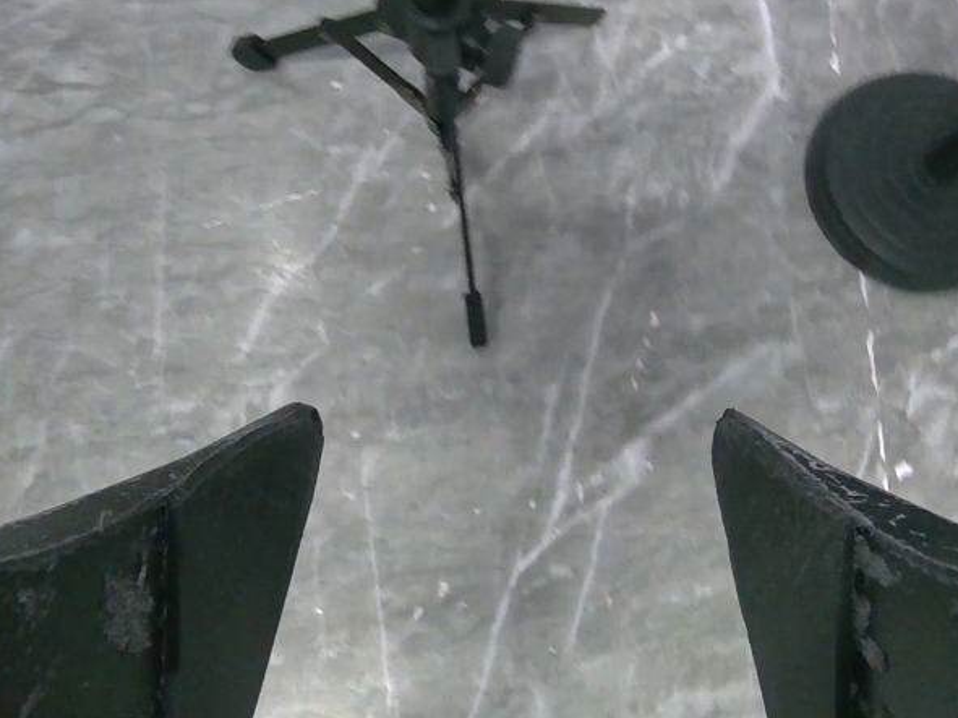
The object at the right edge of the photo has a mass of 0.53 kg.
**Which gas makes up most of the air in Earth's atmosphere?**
Nitrogen makes up most of the air in Earth's atmosphere.

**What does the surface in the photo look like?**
Grey with white marble-like streaks

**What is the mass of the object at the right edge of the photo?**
Its mass is 0.53 kg.

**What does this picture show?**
Two dark gripper fingers reach in from the bottom corners, with part of a black tripod at the top and a round black disc-shaped base at the right edge, all over a grey, white-streaked surface.

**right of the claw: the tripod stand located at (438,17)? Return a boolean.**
False

